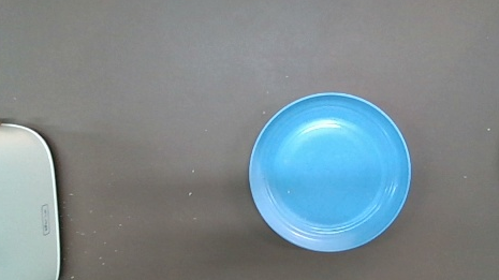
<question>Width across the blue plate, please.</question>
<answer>198 millimeters</answer>
